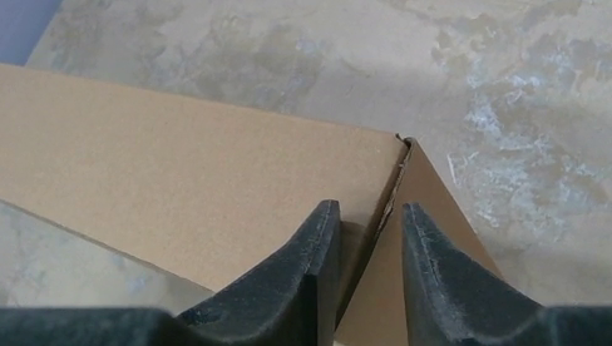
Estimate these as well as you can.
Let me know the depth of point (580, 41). Around 28.7 cm.
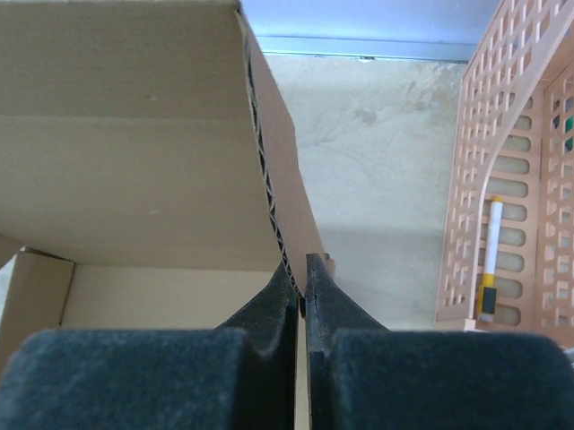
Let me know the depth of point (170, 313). Around 35.8 cm.
